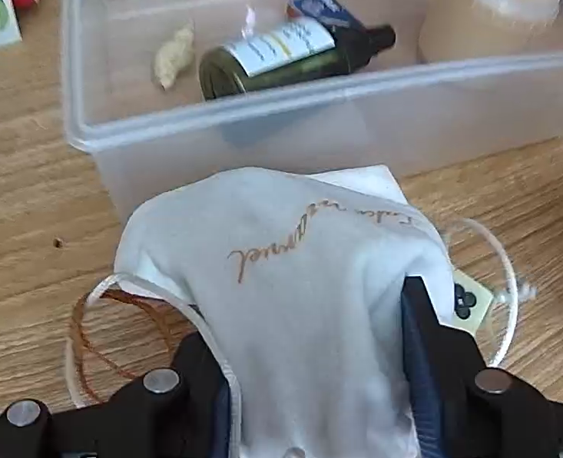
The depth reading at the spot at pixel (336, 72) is 18.6 cm.
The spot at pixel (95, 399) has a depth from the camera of 14.9 cm.
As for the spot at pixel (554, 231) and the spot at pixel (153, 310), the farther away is the spot at pixel (554, 231).
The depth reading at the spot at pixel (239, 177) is 12.8 cm.
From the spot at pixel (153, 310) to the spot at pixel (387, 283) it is 9.2 cm.
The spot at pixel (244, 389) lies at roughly 9.8 cm from the camera.
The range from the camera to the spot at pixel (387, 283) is 10.9 cm.
